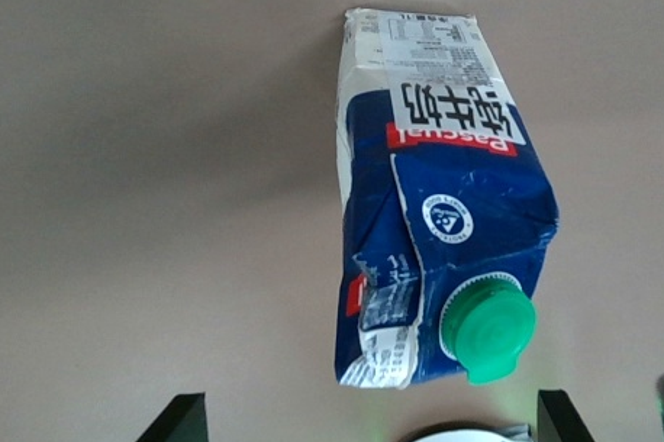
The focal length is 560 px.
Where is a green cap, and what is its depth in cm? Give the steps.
Position in the image: (487, 320)
Edge pixels: (454, 354), (529, 300)
Span in pixels = √((529 - 454)² + (354 - 300)²) = 92 px
True span ≈ 3.0 cm
Distance from the camera = focal length × true span / span in pixels = 560 × 3.0 / 92 = 18.3 cm
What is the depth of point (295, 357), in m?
0.489
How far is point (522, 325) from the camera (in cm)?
18.4
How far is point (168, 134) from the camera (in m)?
0.350
